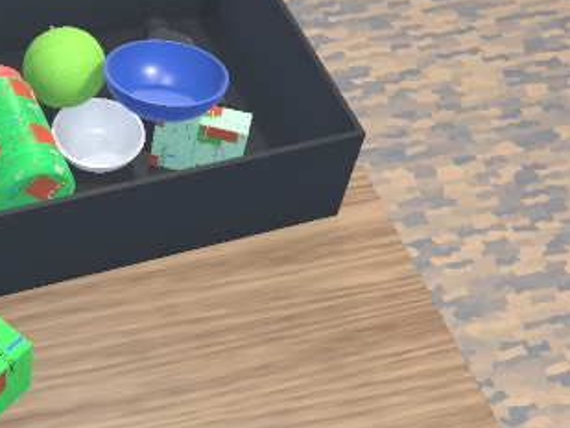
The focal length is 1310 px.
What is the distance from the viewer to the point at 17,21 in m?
1.326

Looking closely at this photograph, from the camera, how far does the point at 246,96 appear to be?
1.378 m

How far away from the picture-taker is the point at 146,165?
4.248 ft

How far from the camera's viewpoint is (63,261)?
116.7cm

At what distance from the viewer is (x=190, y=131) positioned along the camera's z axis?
4.109ft

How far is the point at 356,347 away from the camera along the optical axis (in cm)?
121.0
